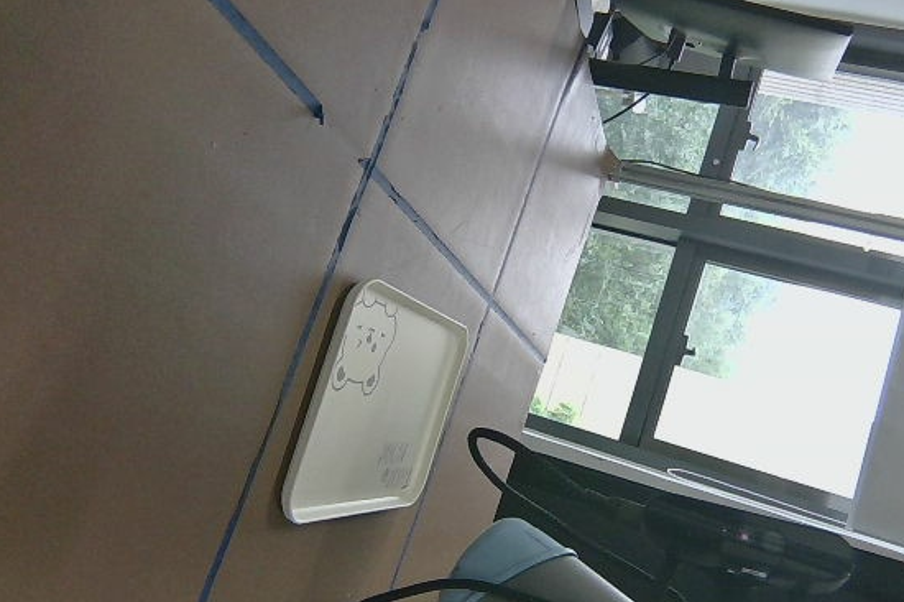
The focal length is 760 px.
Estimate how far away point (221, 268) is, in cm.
49.1
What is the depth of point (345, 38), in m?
0.551
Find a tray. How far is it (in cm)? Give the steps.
Pixel: (390, 372)
Edge pixels: (343, 515), (413, 299)
Size in pixels = sqrt((413 - 343)^2 + (515 - 299)^2) = 227 px
Actual size: about 22.4 cm
Depth = focal length * actual size / size in pixels = 760 * 22.4 / 227 = 75.0 cm
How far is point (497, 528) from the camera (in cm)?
49.6
